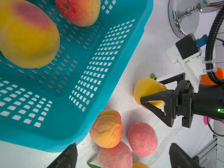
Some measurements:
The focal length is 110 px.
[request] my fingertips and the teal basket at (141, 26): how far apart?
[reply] roughly 164 millimeters
